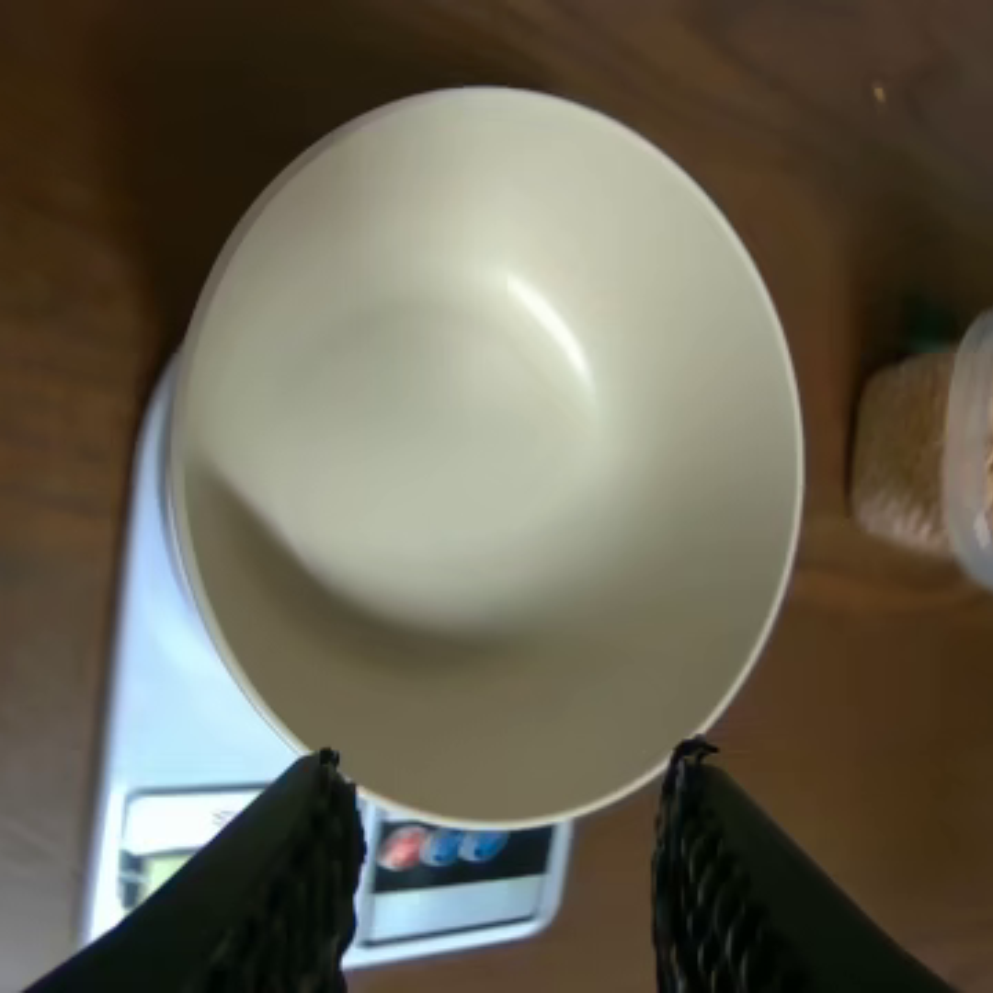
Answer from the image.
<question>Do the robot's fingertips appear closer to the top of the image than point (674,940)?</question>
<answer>yep</answer>
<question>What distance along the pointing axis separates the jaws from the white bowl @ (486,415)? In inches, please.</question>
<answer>about 7.3 in</answer>
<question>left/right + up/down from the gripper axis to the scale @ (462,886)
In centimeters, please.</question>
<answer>left 1.7 cm and down 17.2 cm</answer>
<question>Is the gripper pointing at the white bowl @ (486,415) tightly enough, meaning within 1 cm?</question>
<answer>nope</answer>
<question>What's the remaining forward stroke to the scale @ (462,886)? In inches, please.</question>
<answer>about 5.4 in</answer>
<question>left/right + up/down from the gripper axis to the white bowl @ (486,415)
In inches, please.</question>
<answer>left 0.3 in and down 1.0 in</answer>
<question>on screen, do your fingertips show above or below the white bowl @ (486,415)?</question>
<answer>below</answer>
